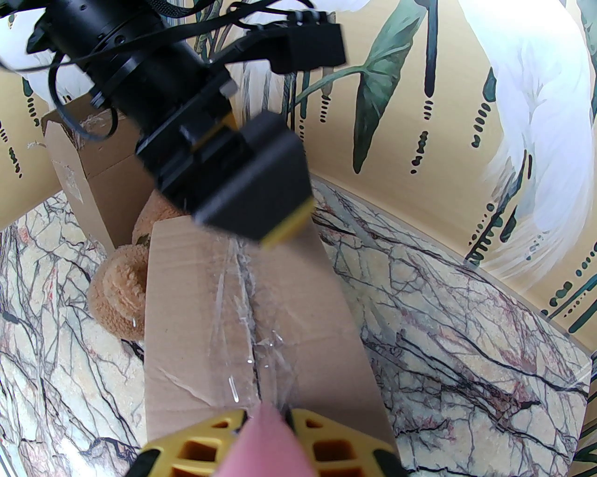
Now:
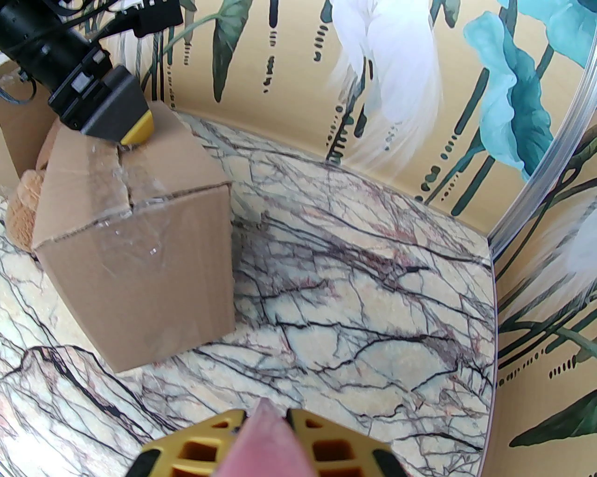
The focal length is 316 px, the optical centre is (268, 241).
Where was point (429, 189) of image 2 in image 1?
[556, 304]
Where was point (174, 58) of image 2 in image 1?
[309, 112]
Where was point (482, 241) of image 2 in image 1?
[587, 363]
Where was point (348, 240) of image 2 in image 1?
[477, 372]
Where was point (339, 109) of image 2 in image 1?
[490, 207]
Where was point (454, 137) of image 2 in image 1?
[592, 253]
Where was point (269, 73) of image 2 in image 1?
[420, 152]
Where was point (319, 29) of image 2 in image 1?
[480, 107]
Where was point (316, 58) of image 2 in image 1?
[474, 144]
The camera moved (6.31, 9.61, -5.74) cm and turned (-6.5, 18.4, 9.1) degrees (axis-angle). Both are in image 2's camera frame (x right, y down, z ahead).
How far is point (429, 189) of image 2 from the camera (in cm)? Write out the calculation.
In image 1: (556, 304)
Lens distortion: too large to triangulate
Estimated depth: about 56.2 cm
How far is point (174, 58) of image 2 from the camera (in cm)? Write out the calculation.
In image 1: (309, 112)
Lens distortion: too large to triangulate
Estimated depth: about 57.0 cm
